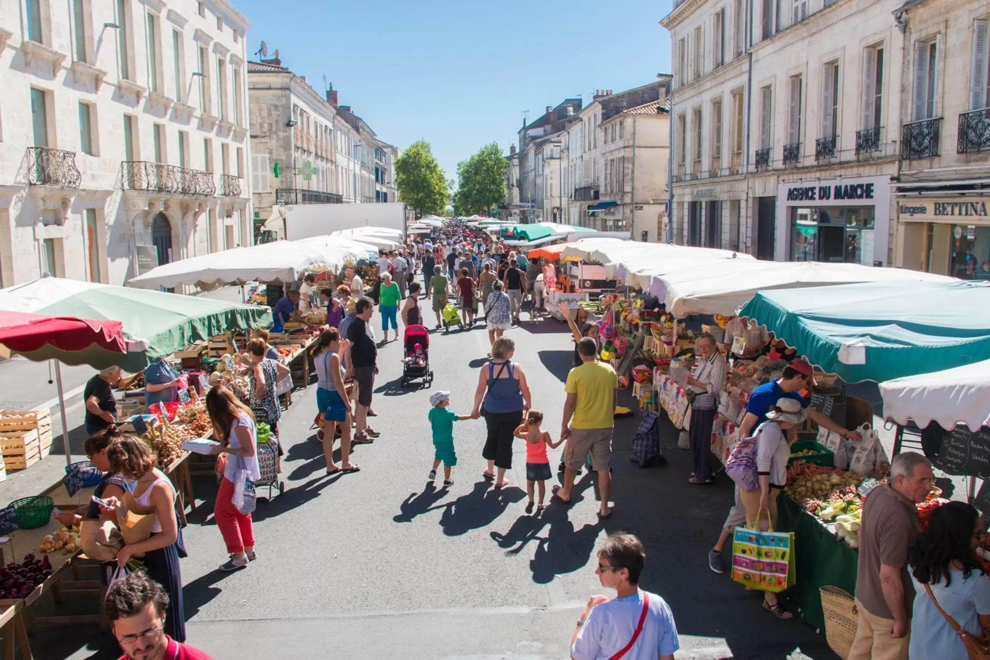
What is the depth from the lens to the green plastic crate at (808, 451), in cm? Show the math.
Edge pixels: (790, 452), (833, 455)
Real span across the view: about 35.3 cm
Span in pixels = sqrt((833 - 790)^2 + (455 - 452)^2) = 43 px
Focal length: about 770 px
Depth = focal length * real span / span in pixels = 770 * 35.3 / 43 = 632.1 cm
